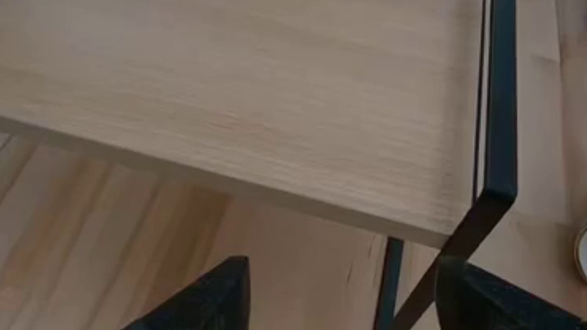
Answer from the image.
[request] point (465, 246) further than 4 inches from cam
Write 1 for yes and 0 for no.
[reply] 1
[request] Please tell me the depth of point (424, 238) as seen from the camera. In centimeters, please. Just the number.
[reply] 20
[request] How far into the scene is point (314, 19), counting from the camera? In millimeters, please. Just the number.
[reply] 258
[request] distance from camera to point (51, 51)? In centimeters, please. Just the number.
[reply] 23
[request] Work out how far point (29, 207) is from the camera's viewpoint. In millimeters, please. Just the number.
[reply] 342
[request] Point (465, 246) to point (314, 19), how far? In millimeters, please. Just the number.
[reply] 134
